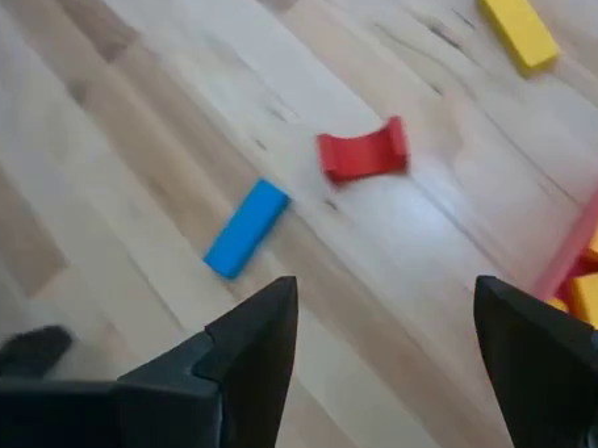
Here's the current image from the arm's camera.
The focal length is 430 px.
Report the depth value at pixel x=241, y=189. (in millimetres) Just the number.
342
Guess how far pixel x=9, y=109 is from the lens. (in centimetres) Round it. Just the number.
41
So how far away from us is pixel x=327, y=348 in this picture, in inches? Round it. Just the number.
12
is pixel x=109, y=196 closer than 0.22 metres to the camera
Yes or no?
no
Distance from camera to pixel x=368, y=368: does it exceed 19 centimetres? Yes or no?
yes
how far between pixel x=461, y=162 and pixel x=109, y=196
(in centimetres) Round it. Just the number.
28
